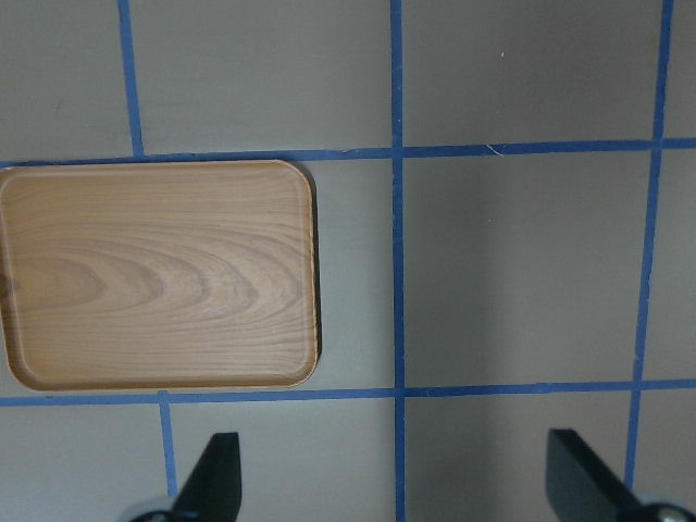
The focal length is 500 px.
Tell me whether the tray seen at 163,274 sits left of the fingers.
Yes
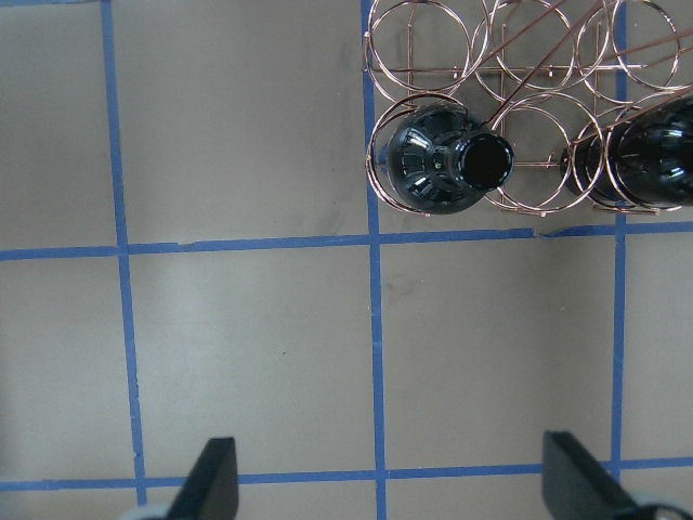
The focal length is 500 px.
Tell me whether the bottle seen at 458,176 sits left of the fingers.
No
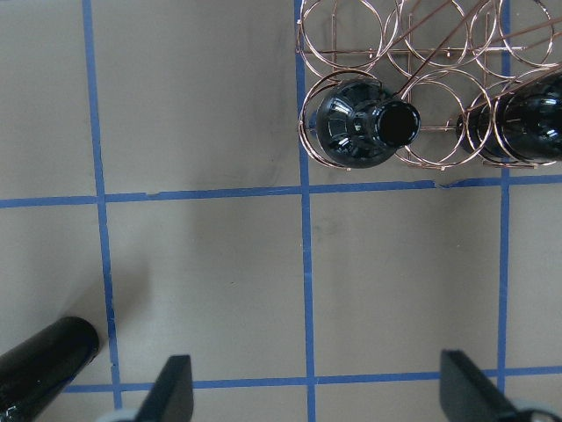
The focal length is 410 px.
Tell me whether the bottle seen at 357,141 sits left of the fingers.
No
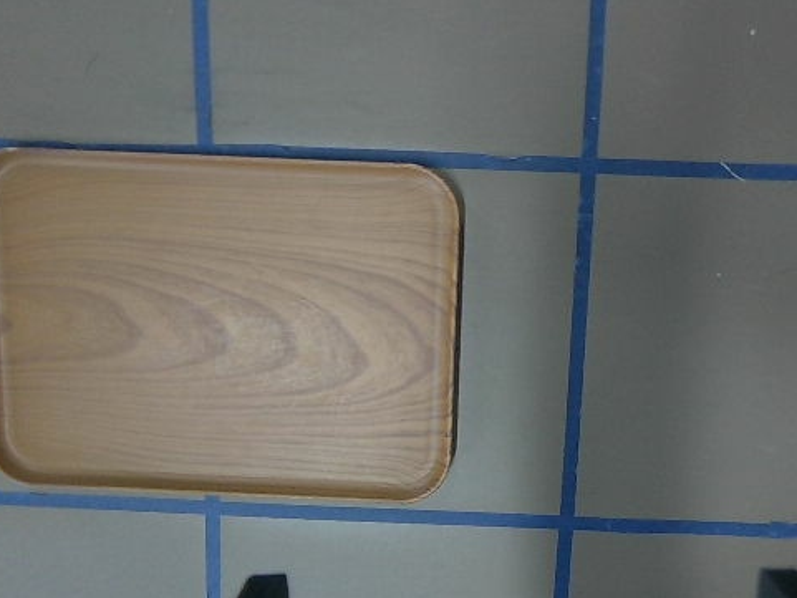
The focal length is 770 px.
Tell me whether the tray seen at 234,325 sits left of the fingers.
Yes
